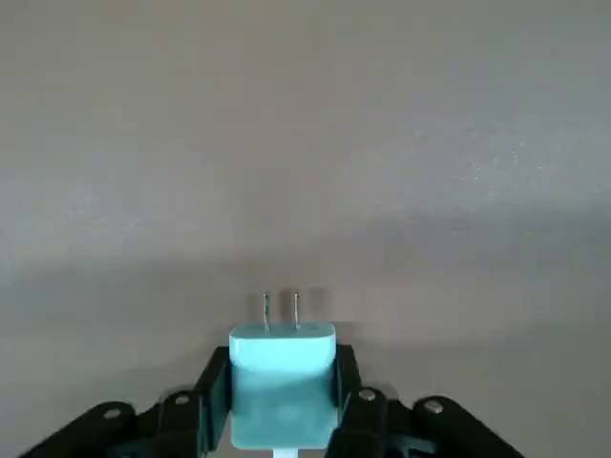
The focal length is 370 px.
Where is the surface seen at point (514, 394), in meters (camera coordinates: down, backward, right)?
(0.073, -0.163, 0.092)

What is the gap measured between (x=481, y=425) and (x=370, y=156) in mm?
111

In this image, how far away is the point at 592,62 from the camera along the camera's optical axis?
164mm

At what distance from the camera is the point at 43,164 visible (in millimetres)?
168

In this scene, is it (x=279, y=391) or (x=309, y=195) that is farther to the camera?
(x=309, y=195)

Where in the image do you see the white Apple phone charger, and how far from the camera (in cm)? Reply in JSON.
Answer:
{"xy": [282, 378], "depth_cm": 13.5}

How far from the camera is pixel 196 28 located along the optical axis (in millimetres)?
167

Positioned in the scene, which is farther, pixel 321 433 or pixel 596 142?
pixel 596 142

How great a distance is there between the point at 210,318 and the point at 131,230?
54 millimetres

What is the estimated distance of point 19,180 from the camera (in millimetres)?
168

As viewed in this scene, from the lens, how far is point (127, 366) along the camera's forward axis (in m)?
0.166

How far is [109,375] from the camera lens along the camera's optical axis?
0.545 ft

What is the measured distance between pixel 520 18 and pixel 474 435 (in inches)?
6.83

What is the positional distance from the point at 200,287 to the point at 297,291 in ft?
0.142

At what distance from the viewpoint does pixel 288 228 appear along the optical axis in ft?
0.544

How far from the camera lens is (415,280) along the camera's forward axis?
0.165 metres

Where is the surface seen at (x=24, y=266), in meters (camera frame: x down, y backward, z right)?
(0.016, -0.167, -0.129)
